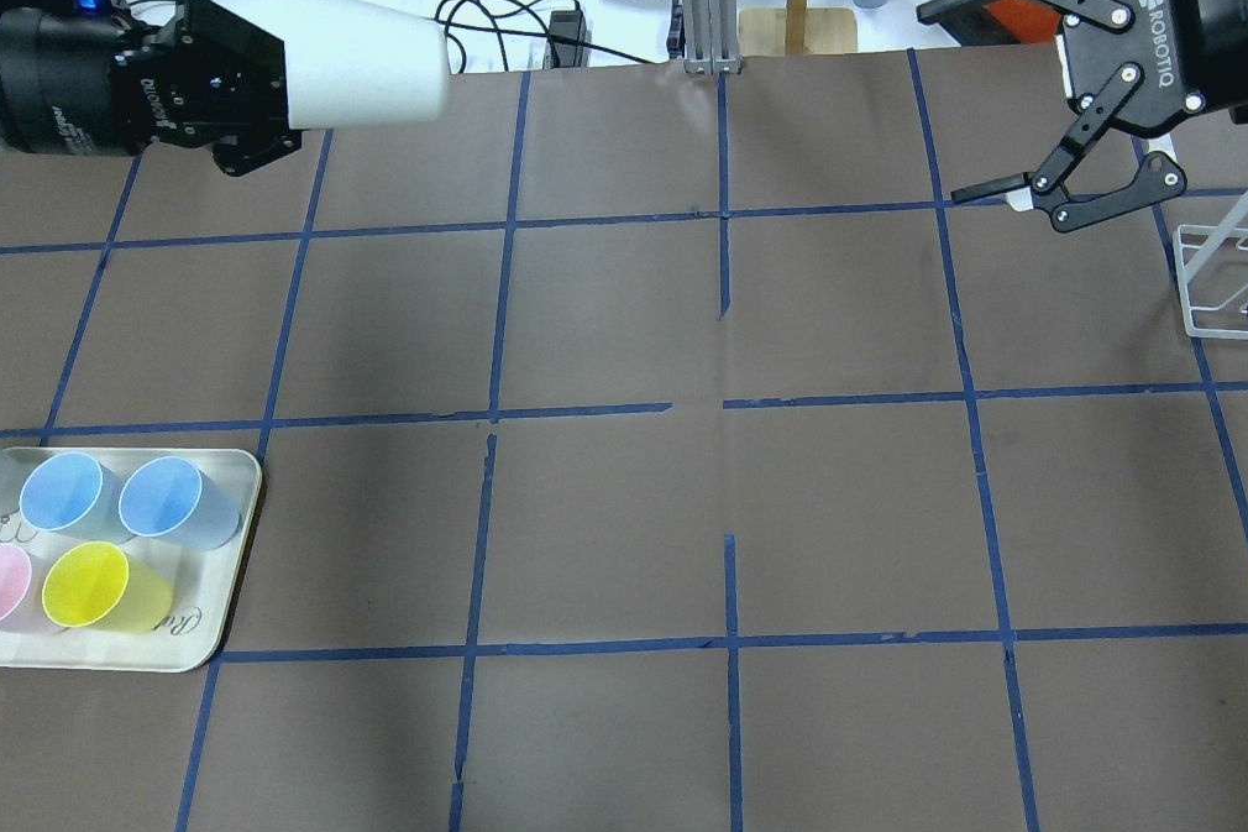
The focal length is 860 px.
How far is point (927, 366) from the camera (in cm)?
89.0
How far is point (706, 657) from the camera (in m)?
0.777
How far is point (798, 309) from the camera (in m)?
0.924
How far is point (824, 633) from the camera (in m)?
0.780
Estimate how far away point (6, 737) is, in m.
0.787
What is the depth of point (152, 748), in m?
0.772
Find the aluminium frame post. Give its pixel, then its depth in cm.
(708, 1), 97.1 cm
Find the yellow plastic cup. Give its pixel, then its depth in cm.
(90, 585), 80.6 cm
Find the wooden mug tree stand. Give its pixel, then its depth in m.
(798, 29), 1.169 m
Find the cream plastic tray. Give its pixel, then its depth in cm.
(108, 560), 79.9 cm
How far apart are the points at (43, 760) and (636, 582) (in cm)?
55.3
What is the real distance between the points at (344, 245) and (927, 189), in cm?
67.1
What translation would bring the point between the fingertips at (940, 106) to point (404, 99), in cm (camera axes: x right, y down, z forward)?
-29.1, -2.1, 4.8
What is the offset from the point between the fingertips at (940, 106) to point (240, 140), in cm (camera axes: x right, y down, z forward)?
-40.6, -1.1, 8.8
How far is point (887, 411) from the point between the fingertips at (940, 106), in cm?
45.6
